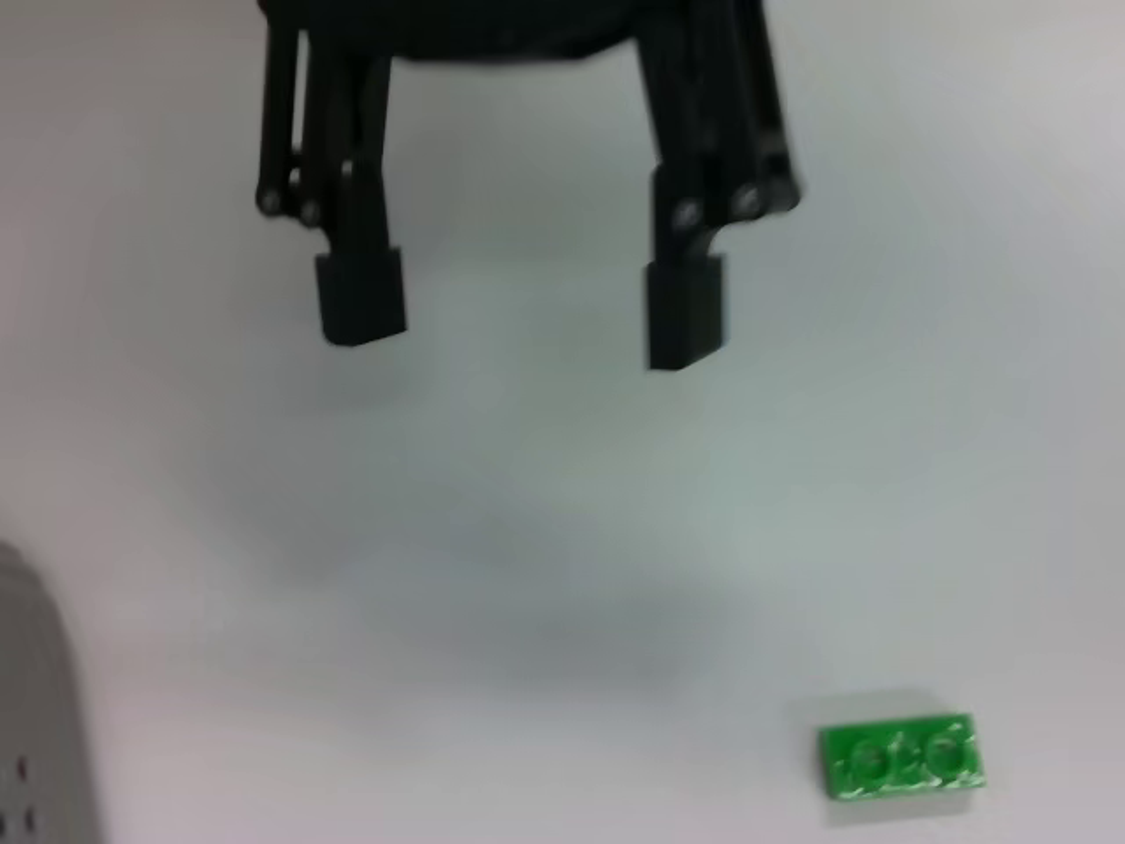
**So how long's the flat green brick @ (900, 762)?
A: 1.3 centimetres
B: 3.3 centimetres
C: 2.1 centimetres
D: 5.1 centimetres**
B

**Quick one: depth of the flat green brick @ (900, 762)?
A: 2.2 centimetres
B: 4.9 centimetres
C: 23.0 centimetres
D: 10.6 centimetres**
C

